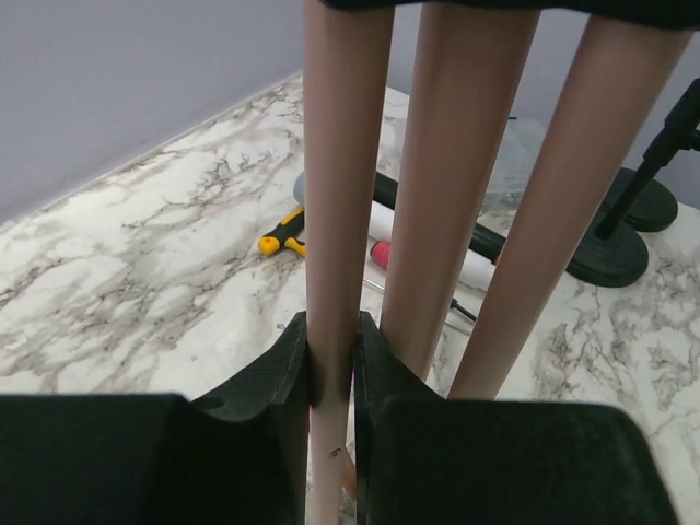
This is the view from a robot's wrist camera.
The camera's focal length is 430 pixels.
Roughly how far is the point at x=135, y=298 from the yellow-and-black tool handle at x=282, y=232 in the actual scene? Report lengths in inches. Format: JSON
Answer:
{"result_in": 5.8}
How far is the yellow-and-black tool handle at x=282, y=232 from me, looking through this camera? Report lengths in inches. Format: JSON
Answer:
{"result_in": 16.9}
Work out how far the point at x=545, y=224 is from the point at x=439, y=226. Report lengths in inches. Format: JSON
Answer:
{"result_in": 0.9}
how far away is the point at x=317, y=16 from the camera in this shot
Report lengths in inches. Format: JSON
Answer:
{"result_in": 2.6}
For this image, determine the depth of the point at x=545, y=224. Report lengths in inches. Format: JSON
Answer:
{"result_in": 3.5}
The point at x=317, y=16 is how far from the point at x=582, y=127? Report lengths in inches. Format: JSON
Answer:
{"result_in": 1.9}
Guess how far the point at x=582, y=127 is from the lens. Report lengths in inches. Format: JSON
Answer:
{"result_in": 3.0}
